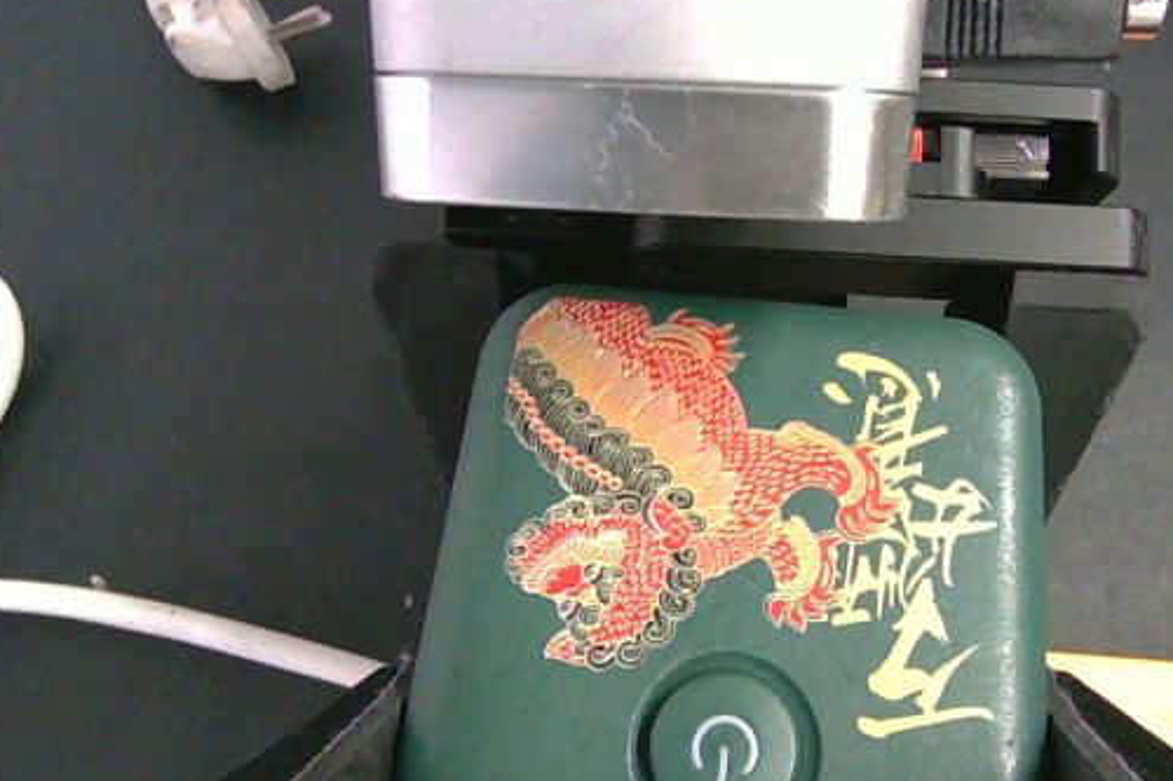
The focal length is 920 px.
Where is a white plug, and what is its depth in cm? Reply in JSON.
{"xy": [224, 26], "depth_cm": 26.0}
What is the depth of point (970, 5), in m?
0.089
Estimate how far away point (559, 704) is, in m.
0.079
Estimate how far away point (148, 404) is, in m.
0.247
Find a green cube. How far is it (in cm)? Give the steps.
Pixel: (728, 585)
Edge pixels: (434, 577), (1041, 637)
Size in pixels = √((1041 - 434)² + (637 - 577)²) = 610 px
Real size ≈ 5.6 cm
Distance = focal length × real size / size in pixels = 920 × 5.6 / 610 = 8.4 cm
